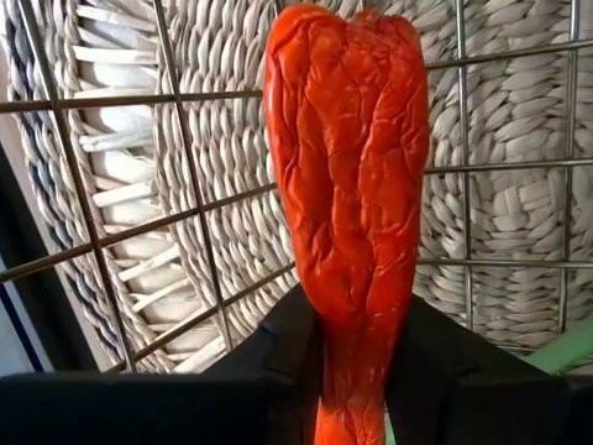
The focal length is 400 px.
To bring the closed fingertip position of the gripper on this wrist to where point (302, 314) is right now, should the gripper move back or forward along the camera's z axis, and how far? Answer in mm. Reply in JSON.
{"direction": "back", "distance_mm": 30}

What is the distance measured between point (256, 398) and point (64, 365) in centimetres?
21.3

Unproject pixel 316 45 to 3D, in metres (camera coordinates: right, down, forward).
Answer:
(0.003, -0.028, 0.064)

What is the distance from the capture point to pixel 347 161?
0.066 m

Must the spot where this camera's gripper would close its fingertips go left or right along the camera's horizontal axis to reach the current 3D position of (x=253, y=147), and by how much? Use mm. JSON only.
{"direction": "left", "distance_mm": 30}

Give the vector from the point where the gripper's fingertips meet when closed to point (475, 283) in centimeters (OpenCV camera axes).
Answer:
(4.0, -0.1, 1.4)

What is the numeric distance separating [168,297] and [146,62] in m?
0.091

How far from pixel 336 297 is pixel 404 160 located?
27 millimetres

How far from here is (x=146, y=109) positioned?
147 millimetres

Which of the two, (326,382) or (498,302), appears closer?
(326,382)

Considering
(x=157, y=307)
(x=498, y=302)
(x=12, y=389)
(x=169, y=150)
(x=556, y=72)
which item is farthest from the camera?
(x=157, y=307)

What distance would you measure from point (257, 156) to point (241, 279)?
48 millimetres

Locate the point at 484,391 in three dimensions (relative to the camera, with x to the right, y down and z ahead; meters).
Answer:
(0.023, 0.021, 0.048)

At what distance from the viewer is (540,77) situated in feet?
0.332

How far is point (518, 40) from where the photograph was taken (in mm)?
101

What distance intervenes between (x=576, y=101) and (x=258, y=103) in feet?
0.299

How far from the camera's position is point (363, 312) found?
7.3 cm

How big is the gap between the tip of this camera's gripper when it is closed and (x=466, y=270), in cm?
4.0

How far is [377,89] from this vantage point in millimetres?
64

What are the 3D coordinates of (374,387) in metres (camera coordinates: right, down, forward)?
(0.016, 0.033, 0.078)

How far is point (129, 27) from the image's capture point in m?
0.140

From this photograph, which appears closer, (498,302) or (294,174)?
(294,174)

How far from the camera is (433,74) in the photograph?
0.363ft

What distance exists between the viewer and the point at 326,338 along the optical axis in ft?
0.250

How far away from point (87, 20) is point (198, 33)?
4.5cm

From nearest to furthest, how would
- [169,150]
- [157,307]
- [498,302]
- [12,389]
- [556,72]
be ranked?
[12,389]
[556,72]
[498,302]
[169,150]
[157,307]

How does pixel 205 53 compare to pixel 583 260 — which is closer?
pixel 583 260
